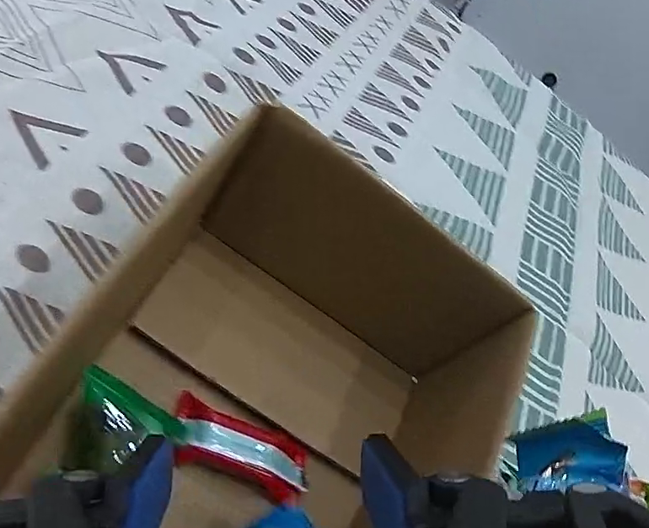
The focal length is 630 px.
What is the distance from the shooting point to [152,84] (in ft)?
1.190

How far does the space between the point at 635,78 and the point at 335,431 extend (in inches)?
60.36

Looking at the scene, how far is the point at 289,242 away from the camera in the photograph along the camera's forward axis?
11.56 inches

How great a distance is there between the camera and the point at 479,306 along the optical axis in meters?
0.274

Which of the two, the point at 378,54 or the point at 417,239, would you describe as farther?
the point at 378,54

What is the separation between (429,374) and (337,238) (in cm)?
8.9

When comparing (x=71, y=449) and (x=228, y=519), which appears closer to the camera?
(x=71, y=449)

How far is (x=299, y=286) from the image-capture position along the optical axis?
31.1 centimetres

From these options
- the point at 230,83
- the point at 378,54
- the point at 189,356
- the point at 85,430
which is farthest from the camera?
the point at 378,54

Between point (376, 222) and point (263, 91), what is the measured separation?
18.9 centimetres

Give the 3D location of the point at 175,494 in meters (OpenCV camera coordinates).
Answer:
(-0.061, 0.096, 0.243)

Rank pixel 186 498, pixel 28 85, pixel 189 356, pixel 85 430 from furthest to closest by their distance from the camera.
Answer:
pixel 28 85, pixel 189 356, pixel 186 498, pixel 85 430

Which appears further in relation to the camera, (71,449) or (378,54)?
(378,54)

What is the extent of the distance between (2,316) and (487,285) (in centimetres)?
21.1

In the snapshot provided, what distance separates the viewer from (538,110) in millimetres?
611

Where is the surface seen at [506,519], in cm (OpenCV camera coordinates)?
(2.8, 3.8, 8.5)

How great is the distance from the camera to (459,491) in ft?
0.321

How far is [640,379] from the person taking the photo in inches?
18.23

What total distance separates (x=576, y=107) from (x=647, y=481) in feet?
4.555

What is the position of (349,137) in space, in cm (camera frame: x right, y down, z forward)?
(1.8, -8.8, 42.9)

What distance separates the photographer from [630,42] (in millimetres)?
1403

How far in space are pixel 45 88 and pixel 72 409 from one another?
7.49 inches

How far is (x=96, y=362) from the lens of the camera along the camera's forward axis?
10.02 inches
